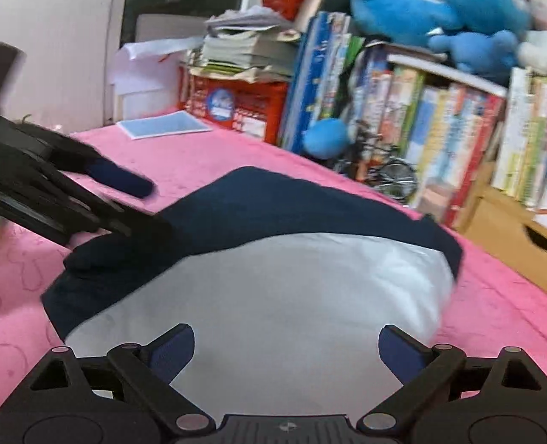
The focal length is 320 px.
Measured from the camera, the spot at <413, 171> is 49.0 centimeters away.
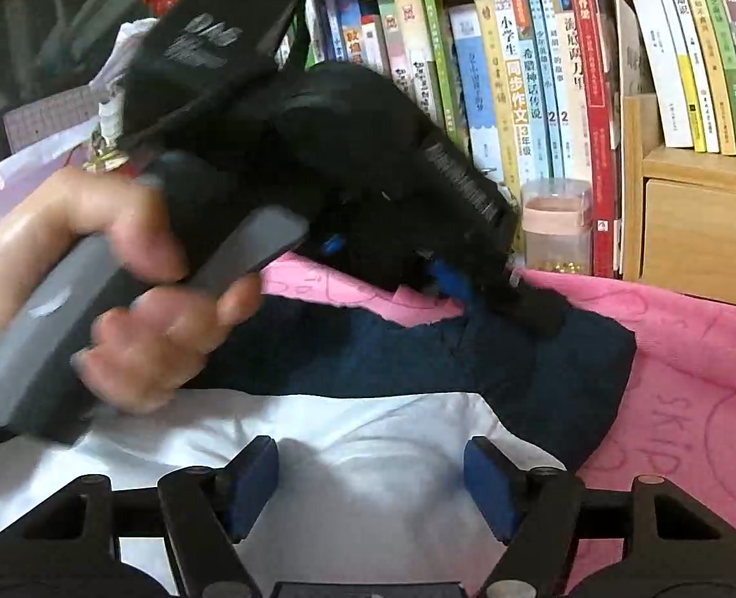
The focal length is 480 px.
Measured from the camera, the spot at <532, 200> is 32.4 centimeters away.
